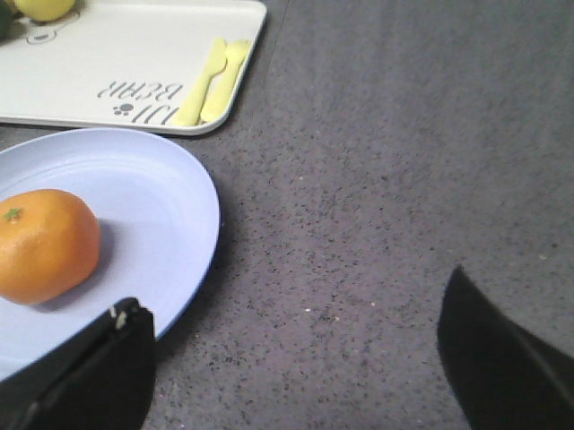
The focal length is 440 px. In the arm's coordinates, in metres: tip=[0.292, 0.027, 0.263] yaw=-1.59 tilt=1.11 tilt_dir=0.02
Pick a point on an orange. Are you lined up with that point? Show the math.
Orange: at (48, 227)
Where the gripper would land, going straight down: below the image
Error right in the image: about -0.151 m
Error up in the image: about 0.116 m
Image right, in the arm's axes = (cos(yaw), sin(yaw)) = (cos(-1.59), sin(-1.59)) = (-0.019, -1.000)
Image up, in the arm's axes = (-sin(yaw), cos(yaw)) = (1.000, -0.019)
Move = error right * image right + error up * image up = -0.151 * (-0.019, -1.000) + 0.116 * (1.000, -0.019) = (0.119, 0.149) m
Target = tip + move = (0.292, 0.027) + (0.119, 0.149) = (0.411, 0.176) m
Length of the move = sqrt(0.119^2 + 0.149^2) = 0.191 m
Lined up (within 0.02 m)? 0.191 >= 0.02, so no
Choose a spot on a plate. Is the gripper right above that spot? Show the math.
Plate: at (150, 194)
Where the gripper would land, going straight down: below the image
Error right in the image: about -0.122 m
Error up in the image: about 0.191 m
Image right, in the arm's axes = (cos(yaw), sin(yaw)) = (cos(-1.59), sin(-1.59)) = (-0.019, -1.000)
Image up, in the arm's axes = (-sin(yaw), cos(yaw)) = (1.000, -0.019)
Move = error right * image right + error up * image up = -0.122 * (-0.019, -1.000) + 0.191 * (1.000, -0.019) = (0.193, 0.118) m
Target = tip + move = (0.292, 0.027) + (0.193, 0.118) = (0.485, 0.145) m
Length of the move = sqrt(0.193^2 + 0.118^2) = 0.226 m
Lined up (within 0.02 m)? 0.226 >= 0.02, so no
